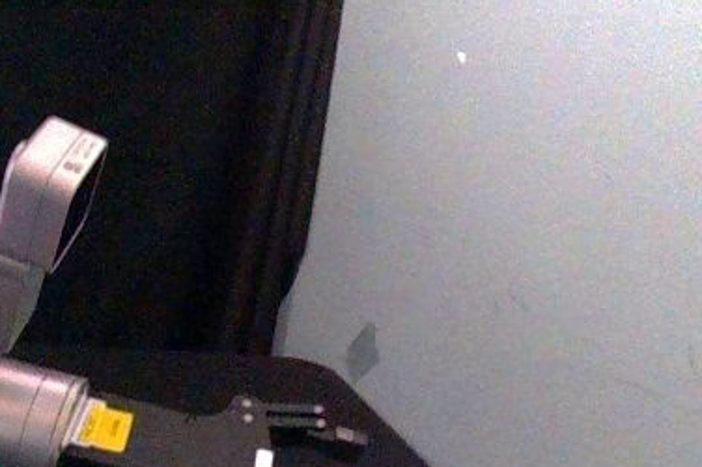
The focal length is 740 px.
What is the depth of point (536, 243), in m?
0.592
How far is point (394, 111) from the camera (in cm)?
79.0
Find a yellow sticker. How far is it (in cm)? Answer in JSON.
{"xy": [105, 428], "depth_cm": 34.9}
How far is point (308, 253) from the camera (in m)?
0.964
